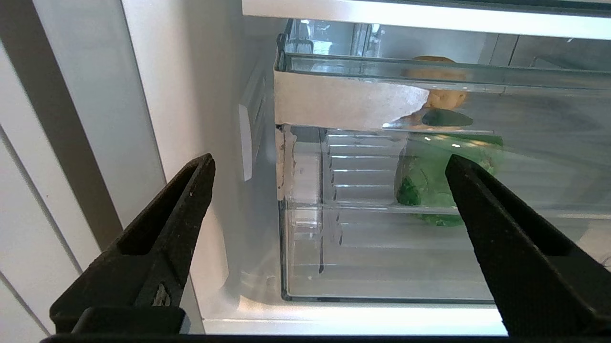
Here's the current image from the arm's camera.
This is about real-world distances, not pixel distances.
d(the spot at pixel x=68, y=165, the spot at pixel x=218, y=295): 0.109 m
d(the spot at pixel x=182, y=71, the spot at pixel x=90, y=237): 0.142 m
d(the spot at pixel x=174, y=41, the spot at pixel x=126, y=299): 0.078 m
viewer distance to the spot at pixel x=126, y=299: 0.064 m
the spot at pixel x=182, y=71 vs the spot at pixel x=218, y=295 nearer: the spot at pixel x=182, y=71
